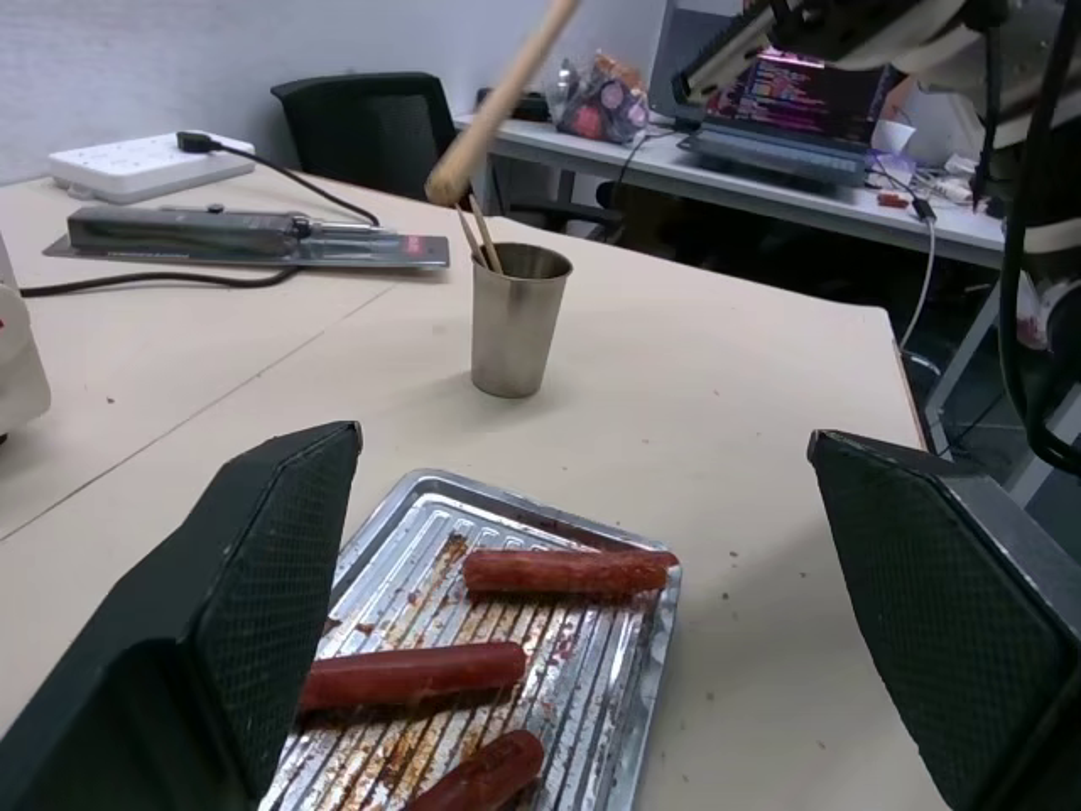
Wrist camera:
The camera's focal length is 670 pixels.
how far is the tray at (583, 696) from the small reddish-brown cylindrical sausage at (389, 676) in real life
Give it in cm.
Around 7.5 centimeters, point to point.
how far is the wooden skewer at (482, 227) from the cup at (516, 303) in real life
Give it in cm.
Around 5.8 centimeters, point to point.
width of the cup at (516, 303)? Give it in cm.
Looks like 5.2 centimeters.
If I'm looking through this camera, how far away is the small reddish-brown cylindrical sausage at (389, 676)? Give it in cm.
Its depth is about 23.0 centimeters.
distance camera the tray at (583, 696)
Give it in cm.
25.3 centimeters.
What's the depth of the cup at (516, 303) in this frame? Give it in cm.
39.8 centimeters.
